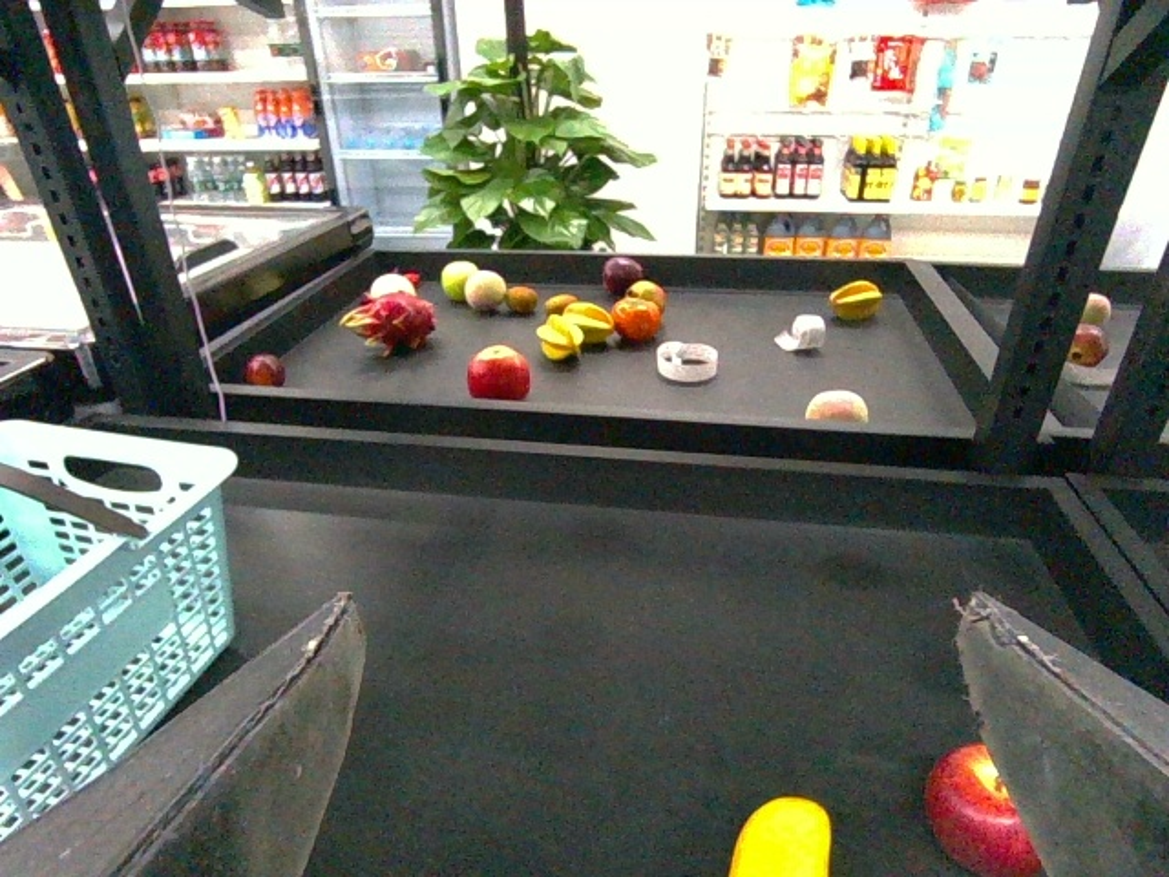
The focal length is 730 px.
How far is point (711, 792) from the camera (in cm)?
54.3
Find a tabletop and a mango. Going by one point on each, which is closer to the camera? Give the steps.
Tabletop: at (603, 660), depth ~ 65.5 cm
Mango: at (784, 839), depth ~ 46.4 cm
Compare the depths: 46.4 < 65.5
Answer: mango
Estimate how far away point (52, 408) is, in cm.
94.2
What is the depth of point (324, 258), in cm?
142.5
